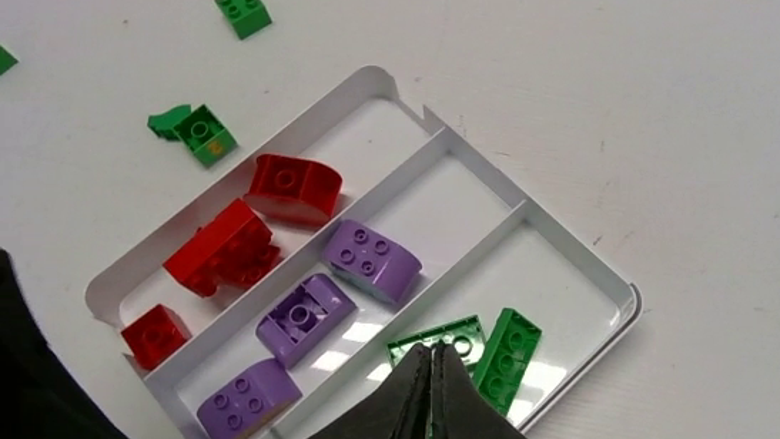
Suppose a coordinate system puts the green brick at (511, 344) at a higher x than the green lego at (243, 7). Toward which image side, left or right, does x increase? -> right
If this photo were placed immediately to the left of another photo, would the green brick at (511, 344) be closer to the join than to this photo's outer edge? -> yes
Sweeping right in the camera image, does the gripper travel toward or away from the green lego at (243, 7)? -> away from
